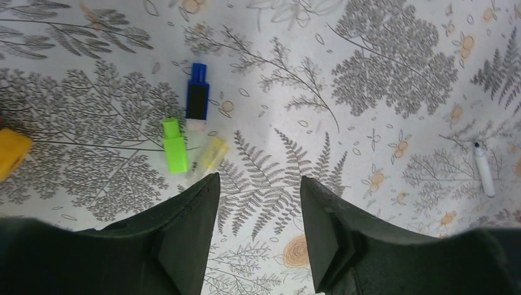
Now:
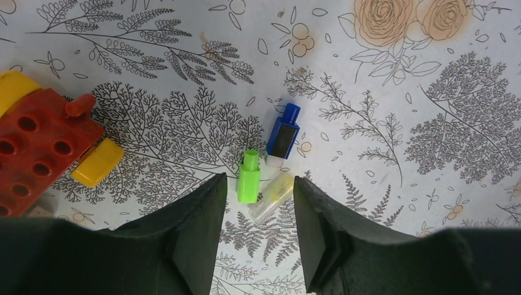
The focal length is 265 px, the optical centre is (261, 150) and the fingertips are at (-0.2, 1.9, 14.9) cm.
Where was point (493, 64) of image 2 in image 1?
out of view
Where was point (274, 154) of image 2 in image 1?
[191, 117]
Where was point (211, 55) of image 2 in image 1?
[98, 24]
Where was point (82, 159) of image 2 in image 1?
out of view
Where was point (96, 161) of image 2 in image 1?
out of view
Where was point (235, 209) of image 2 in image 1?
[173, 184]
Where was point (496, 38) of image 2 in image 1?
out of view
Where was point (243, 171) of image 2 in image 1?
[164, 141]
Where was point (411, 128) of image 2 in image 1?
[332, 69]
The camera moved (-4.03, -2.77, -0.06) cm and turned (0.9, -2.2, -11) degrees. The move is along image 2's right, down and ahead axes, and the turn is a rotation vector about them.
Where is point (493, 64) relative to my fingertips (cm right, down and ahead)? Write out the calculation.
In image 1: out of view, so can't triangulate
Depth by eye ≈ 17.8 cm
Right of the camera = (x − centre x) × depth ÷ focal length = (493 − 261) × 17.8 ÷ 265 = 15.6 cm
Down from the camera = (y − centre y) × depth ÷ focal length = (64 − 150) × 17.8 ÷ 265 = -5.8 cm
Offset = (right, down, depth) − fingertips = (15.6, -5.8, 17.8) − (-0.2, 1.9, 14.9) = (15.8, -7.7, 2.9) cm
Would the fingertips close on that exact spot? no
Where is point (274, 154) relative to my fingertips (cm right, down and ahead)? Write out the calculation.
In image 1: (191, 117)
Lens distortion: small
Corrected for the turn = (191, 117) rotated by (-0.9, 2.2, 11) degrees = (209, 110)
Parallax in x = 209 − 274 = -65 px
Pixels from centre = 209 − 261 = -52 px
Depth = (focal length × move right − pixels from centre × move ahead) ÷ parallax = (265 × (-4.03) − (-52) × (-0.06)) ÷ (-65) = (-1067.95 − 3.12) ÷ (-65) = -1071.07 ÷ (-65) = 16.5 cm
Right of the camera = (x − centre x) × depth ÷ focal length = (274 − 261) × 16.5 ÷ 265 = 0.8 cm
Down from the camera = (y − centre y) × depth ÷ focal length = (154 − 150) × 16.5 ÷ 265 = 0.2 cm
Offset = (right, down, depth) − fingertips = (0.8, 0.2, 16.5) − (-0.2, 1.9, 14.9) = (1.0, -1.7, 1.6) cm
Would the fingertips close on that exact spot? no
